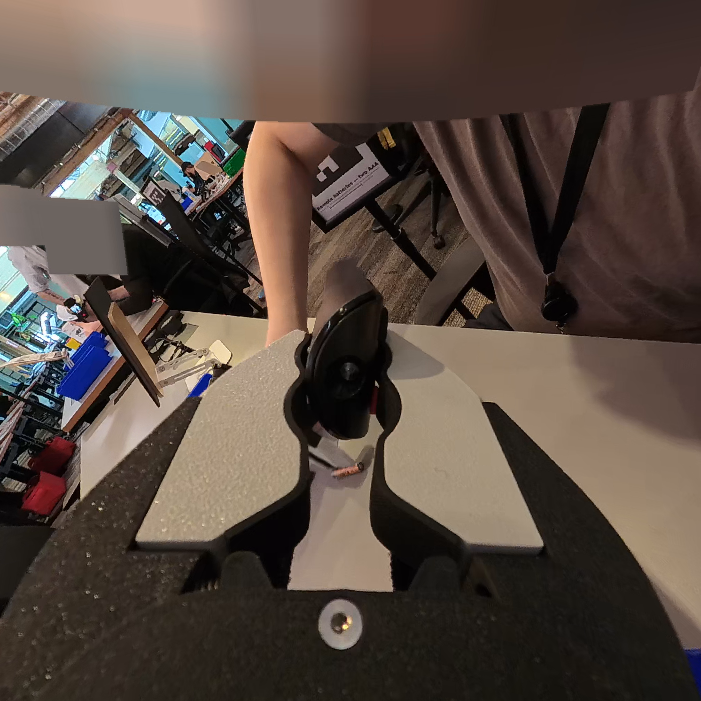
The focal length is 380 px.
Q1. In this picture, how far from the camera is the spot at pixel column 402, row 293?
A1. 1.978 metres

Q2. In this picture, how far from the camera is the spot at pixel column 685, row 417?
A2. 0.269 metres

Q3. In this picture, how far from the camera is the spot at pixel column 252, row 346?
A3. 0.980 metres

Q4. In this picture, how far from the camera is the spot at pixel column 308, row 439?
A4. 0.397 metres

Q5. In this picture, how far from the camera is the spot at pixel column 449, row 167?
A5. 0.363 metres

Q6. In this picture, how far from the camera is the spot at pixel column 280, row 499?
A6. 0.069 metres

